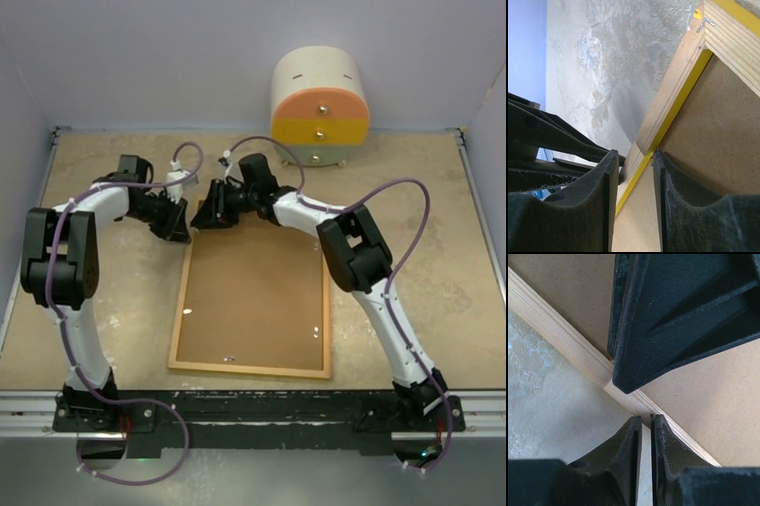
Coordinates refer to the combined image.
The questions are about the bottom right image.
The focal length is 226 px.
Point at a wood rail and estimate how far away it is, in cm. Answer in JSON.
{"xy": [564, 343], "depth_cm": 12.4}
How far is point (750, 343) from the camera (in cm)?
19.3
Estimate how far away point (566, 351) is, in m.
0.126
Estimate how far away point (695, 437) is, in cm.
18.6
